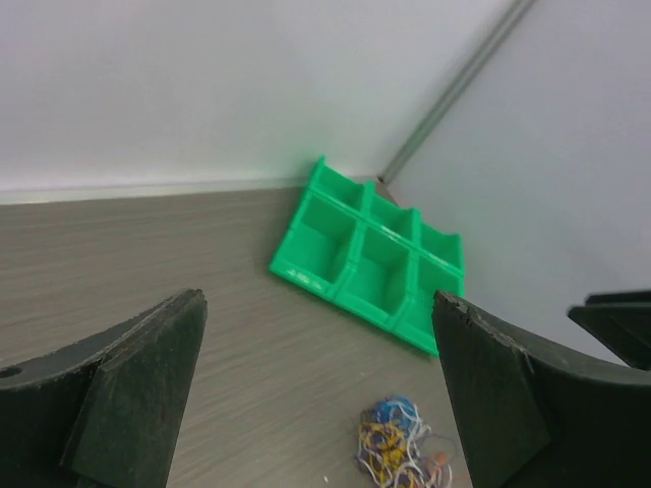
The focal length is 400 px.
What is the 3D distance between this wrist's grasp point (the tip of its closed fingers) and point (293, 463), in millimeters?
447

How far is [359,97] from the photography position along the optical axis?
0.79 m

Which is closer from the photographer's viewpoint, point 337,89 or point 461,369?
point 461,369

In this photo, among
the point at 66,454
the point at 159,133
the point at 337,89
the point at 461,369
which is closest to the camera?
the point at 66,454

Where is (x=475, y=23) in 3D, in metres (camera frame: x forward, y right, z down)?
(0.783, 0.295, -0.440)

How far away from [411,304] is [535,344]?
610mm

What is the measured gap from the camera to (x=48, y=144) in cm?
55.1

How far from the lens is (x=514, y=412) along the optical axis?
0.09 m

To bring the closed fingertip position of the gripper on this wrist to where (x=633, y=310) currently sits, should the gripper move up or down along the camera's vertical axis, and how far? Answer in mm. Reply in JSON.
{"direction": "down", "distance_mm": 39}

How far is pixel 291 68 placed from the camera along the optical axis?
65.1 centimetres

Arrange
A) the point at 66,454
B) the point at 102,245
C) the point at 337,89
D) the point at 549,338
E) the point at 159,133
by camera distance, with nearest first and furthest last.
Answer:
the point at 66,454 < the point at 102,245 < the point at 159,133 < the point at 337,89 < the point at 549,338

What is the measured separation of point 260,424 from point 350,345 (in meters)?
0.20

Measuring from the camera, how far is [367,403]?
616mm

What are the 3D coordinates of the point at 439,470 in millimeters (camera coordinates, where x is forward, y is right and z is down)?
(596, 171, 338)

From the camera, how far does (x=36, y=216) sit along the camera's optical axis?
544mm

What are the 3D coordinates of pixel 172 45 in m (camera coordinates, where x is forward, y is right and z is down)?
(0.522, -0.203, -0.265)

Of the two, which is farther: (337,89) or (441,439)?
(337,89)

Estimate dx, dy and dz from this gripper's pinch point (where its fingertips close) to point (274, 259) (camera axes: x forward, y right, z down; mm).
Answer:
(503, -82, 4)

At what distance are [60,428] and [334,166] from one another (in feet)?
3.00

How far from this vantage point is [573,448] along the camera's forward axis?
6.7 centimetres

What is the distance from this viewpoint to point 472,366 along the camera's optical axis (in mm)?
108

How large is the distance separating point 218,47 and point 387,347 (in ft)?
1.79

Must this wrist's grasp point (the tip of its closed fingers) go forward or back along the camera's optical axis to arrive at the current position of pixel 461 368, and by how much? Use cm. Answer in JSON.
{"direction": "back", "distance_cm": 3.2}

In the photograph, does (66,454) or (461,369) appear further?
(461,369)

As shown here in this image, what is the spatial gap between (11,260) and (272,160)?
0.47 m

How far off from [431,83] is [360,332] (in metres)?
0.57

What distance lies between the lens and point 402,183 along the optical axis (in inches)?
42.09
